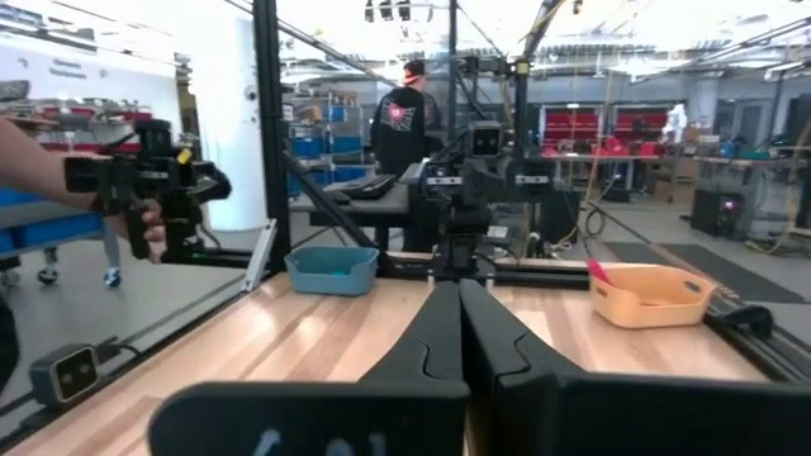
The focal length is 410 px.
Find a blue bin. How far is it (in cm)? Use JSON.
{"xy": [333, 260], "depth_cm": 77.9}
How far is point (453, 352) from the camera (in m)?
0.07
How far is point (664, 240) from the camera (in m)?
4.51
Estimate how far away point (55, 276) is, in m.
3.03
